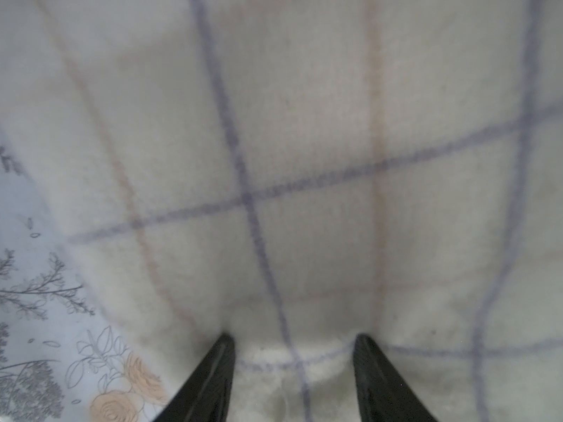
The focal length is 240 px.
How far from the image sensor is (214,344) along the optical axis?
0.09 m

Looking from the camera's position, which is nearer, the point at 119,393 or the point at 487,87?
the point at 487,87

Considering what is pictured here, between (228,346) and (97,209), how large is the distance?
59 millimetres

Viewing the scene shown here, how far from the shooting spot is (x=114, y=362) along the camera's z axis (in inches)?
5.33

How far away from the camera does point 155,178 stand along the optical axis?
0.07 metres

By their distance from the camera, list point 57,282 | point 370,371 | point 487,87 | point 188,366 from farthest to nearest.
point 57,282
point 188,366
point 370,371
point 487,87

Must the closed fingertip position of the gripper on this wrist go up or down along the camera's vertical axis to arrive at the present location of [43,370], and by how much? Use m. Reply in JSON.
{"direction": "down", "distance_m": 0.033}

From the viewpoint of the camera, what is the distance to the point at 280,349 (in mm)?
90

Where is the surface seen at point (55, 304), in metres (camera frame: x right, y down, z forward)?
(-0.117, 0.045, 0.129)

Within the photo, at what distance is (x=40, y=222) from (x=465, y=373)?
0.19 metres

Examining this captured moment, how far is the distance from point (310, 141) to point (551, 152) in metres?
0.06

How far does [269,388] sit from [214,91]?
0.11m

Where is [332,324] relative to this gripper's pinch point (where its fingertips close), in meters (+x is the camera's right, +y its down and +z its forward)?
(0.013, -0.012, -0.010)

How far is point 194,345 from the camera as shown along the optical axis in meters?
0.09

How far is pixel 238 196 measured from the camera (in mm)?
67

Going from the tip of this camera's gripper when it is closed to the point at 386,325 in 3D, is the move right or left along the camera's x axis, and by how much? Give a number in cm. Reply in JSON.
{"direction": "right", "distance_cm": 3.2}

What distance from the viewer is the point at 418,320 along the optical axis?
8.0 centimetres

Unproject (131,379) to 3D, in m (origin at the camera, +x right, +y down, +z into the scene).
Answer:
(-0.084, 0.088, 0.138)

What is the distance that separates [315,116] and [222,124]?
24 mm

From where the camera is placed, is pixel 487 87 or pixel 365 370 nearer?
pixel 487 87

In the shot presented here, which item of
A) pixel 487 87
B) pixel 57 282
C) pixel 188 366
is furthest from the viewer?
pixel 57 282

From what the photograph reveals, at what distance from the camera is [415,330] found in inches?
3.22

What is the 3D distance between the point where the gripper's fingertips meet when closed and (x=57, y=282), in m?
0.12

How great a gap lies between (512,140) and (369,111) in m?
0.04

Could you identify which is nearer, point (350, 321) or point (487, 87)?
point (487, 87)

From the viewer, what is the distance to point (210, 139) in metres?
0.06

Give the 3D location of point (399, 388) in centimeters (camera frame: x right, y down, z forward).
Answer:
(3.3, 4.6, 6.4)
